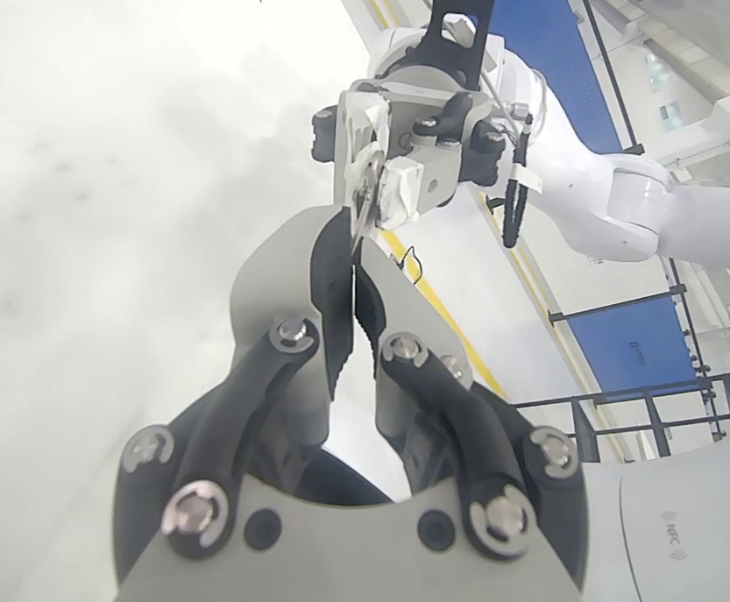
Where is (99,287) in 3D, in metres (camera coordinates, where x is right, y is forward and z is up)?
(-0.135, 0.208, 0.006)

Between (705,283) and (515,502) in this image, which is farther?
(705,283)

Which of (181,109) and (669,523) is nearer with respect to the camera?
(181,109)

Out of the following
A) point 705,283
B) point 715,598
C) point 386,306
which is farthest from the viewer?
point 705,283

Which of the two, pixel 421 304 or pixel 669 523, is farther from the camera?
pixel 669 523

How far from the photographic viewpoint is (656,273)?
11.359 feet

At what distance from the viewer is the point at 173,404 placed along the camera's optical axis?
9.20 inches

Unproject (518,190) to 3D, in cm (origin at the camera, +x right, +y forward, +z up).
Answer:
(10.2, 27.1, 7.2)

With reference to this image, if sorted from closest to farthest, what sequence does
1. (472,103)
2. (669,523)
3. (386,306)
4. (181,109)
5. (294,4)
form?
(386,306) → (472,103) → (181,109) → (669,523) → (294,4)

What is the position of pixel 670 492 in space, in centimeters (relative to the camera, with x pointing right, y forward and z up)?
(27.4, 39.1, -17.2)

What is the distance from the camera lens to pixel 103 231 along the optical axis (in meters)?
0.214

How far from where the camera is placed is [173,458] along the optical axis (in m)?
0.073

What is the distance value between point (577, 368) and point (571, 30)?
115.56 inches

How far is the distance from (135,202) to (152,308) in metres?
0.062

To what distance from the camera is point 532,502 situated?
0.240 ft

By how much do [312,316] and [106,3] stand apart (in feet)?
0.929

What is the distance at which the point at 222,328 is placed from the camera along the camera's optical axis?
27.0 centimetres

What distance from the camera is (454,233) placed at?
2.740 m

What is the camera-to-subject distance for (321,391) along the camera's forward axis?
0.096 m

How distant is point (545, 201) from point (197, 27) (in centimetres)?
35.1

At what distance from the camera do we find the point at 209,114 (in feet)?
0.965

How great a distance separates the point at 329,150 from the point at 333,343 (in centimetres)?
11.1

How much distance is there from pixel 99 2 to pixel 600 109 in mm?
3081
